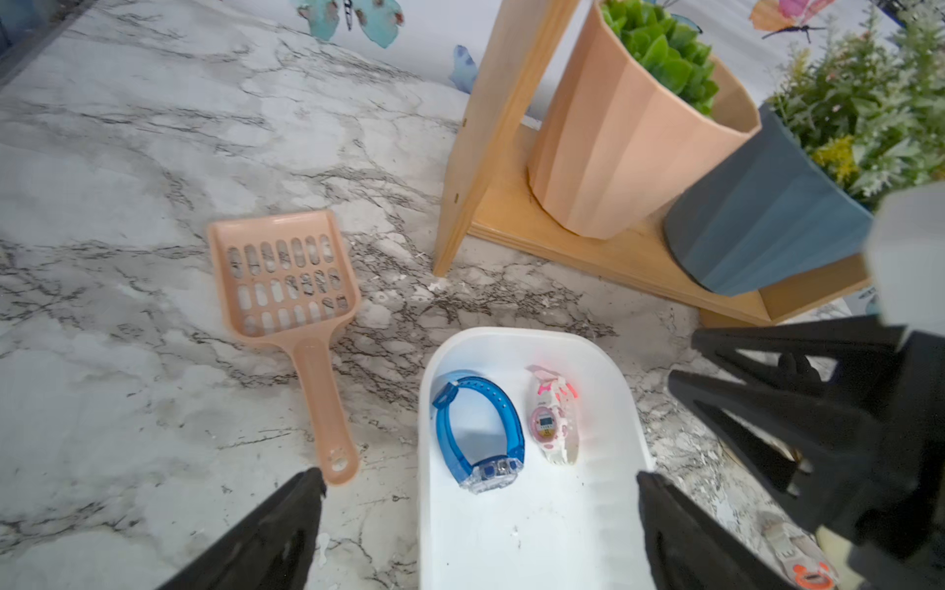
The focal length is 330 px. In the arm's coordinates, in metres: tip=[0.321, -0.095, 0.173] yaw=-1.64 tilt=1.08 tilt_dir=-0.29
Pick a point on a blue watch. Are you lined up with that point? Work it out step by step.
Blue watch: at (487, 476)
Spot straight below the gripper: (389, 509)
Offset right in the picture ≈ 0.055 m
Offset up in the picture ≈ 0.017 m
Picture right, in the arm's axes = (cos(yaw), sin(yaw)) = (cos(-1.64), sin(-1.64)) = (-0.069, -0.998)
Picture up, in the arm's axes = (-sin(yaw), cos(yaw)) = (0.998, -0.069)
Move = offset right × picture right + offset up × picture up = 0.055 × (-0.069, -0.998) + 0.017 × (0.998, -0.069) = (0.013, -0.056) m
New position = tip + move = (0.321, -0.095) + (0.013, -0.056) = (0.334, -0.151) m
Distance to move = √(0.013² + (-0.056)²) = 0.057 m
Lined up (within 0.02 m)? 0.057 ≥ 0.02, so no
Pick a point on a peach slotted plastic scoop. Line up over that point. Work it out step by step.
Peach slotted plastic scoop: at (287, 285)
Spot straight below the gripper: (389, 509)
Offset right in the picture ≈ -0.100 m
Offset up in the picture ≈ 0.141 m
Picture right, in the arm's axes = (cos(yaw), sin(yaw)) = (cos(-1.64), sin(-1.64)) = (-0.069, -0.998)
Picture up, in the arm's axes = (-sin(yaw), cos(yaw)) = (0.998, -0.069)
Move = offset right × picture right + offset up × picture up = -0.100 × (-0.069, -0.998) + 0.141 × (0.998, -0.069) = (0.148, 0.090) m
New position = tip + move = (0.321, -0.095) + (0.148, 0.090) = (0.469, -0.005) m
Distance to move = √(0.148² + 0.090²) = 0.173 m
Already lined up (within 0.02 m)? 0.173 ≥ 0.02, so no
